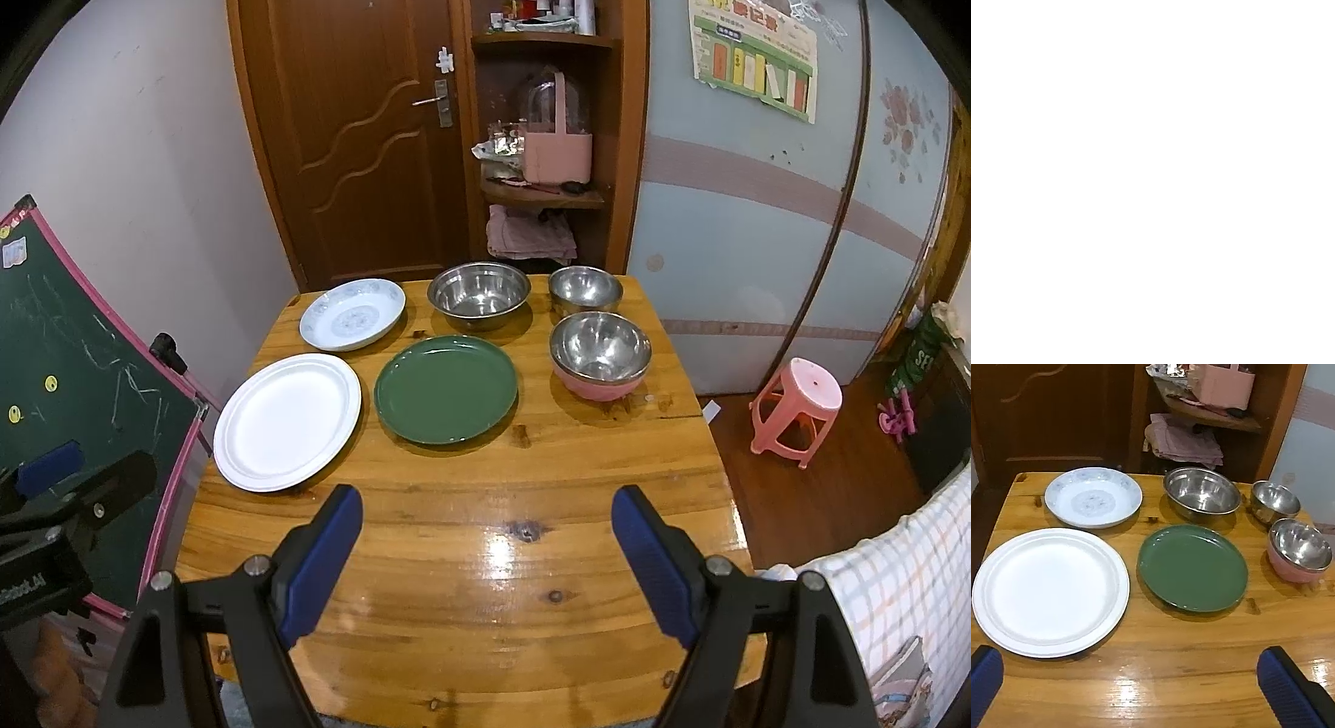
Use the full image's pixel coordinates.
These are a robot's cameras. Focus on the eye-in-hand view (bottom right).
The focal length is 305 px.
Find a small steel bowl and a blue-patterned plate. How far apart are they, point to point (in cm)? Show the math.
Small steel bowl: pixel (1275, 500), depth ~ 57.1 cm
Blue-patterned plate: pixel (1093, 497), depth ~ 57.6 cm
Gap across the image ~ 37.4 cm
Depth gap = 57.6 - 57.1 = 0.5 cm
Total distance = sqrt(gap across the image**2 + depth gap**2) = sqrt(37.4**2 + 0.5**2) = 37.4 cm
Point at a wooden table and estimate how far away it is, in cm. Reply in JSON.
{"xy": [1154, 727], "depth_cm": 31.7}
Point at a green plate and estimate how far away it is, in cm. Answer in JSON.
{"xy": [1192, 567], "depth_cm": 47.5}
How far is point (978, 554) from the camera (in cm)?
132.5
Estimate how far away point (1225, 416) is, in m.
0.864
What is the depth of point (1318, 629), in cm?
41.5
